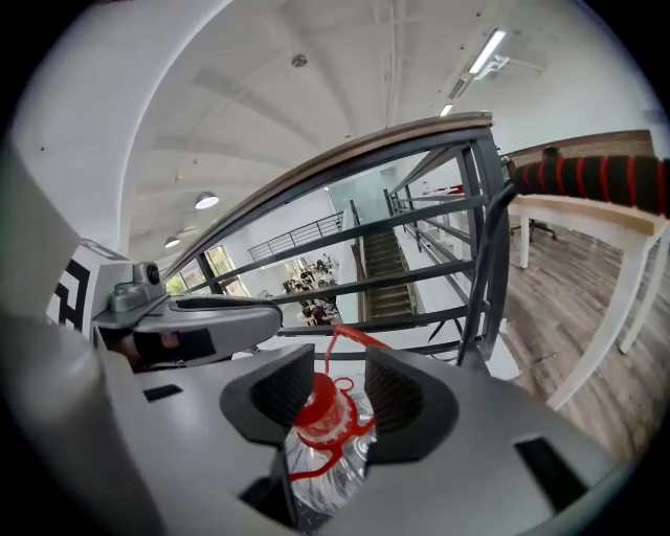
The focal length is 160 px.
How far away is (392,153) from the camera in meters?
0.347

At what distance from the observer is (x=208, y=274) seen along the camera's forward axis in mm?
750

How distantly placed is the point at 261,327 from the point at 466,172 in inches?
27.66

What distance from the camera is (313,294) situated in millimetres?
604

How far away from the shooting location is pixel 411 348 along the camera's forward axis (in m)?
0.607

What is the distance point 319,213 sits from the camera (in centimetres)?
678.5

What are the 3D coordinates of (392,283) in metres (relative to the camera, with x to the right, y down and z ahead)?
(0.171, 0.046, 0.484)

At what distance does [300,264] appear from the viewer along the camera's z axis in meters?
8.062

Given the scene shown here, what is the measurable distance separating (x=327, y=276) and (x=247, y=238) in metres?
4.840

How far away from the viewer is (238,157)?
3.566m

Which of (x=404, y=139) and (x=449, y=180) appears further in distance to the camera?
(x=449, y=180)

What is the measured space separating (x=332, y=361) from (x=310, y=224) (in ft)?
22.375

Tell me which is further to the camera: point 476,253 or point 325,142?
point 325,142

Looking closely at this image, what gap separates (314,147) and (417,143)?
6.166m

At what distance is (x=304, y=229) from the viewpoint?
726.0cm

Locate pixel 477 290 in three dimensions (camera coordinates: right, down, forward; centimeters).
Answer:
(26.8, 4.2, 24.2)

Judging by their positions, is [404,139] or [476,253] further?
[476,253]

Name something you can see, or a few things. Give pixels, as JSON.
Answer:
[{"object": "red handle", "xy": [348, 334]}]
